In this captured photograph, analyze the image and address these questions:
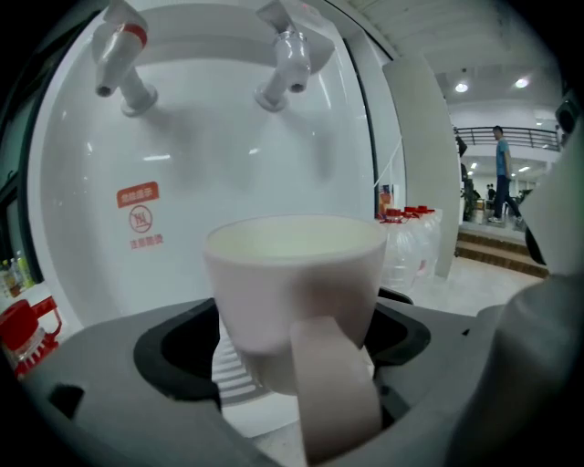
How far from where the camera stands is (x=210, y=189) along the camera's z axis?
8.3 centimetres

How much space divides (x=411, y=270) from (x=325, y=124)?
0.63 metres

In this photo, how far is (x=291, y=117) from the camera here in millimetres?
101

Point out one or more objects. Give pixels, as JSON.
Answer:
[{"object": "white water dispenser", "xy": [219, 181]}, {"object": "ribbed drip tray", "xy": [232, 370]}, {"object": "pale tap", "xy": [286, 65]}, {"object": "red tap", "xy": [119, 55]}, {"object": "cup", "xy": [293, 273]}]

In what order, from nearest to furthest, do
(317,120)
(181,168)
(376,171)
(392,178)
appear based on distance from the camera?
(181,168) → (317,120) → (392,178) → (376,171)

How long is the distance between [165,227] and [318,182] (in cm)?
12.7

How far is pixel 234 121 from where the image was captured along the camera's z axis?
8.2 cm

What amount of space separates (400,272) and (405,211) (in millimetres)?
376

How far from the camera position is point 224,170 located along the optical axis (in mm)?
85

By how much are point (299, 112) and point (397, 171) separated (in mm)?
1192

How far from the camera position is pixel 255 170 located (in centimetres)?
9.6

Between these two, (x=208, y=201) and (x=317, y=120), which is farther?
(x=317, y=120)

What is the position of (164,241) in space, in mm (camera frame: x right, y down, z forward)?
(-85, 5, 73)

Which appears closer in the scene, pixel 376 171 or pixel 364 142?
pixel 364 142

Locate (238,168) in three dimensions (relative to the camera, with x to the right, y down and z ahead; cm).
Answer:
(-3.8, -4.7, 9.0)

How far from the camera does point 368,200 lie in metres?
0.13

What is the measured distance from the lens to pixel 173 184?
71 millimetres

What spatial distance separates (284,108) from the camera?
0.10 metres
